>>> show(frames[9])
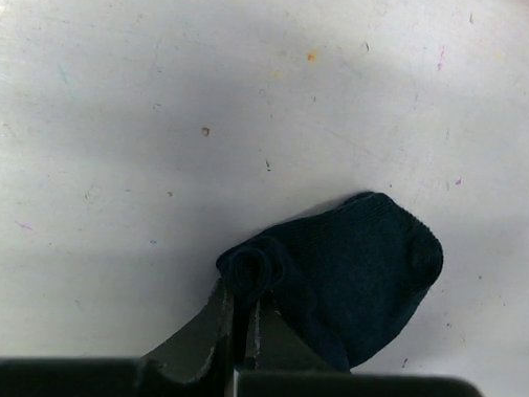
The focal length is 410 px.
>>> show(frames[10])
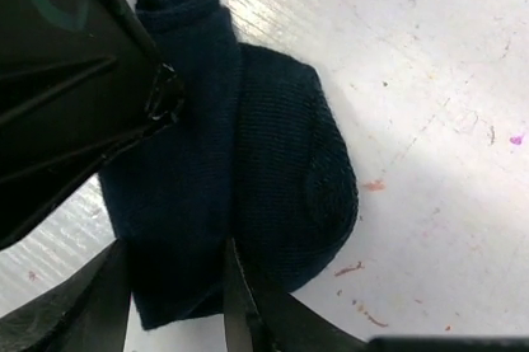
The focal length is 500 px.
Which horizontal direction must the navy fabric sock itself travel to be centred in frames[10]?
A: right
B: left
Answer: A
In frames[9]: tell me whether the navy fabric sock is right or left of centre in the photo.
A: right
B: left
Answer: A
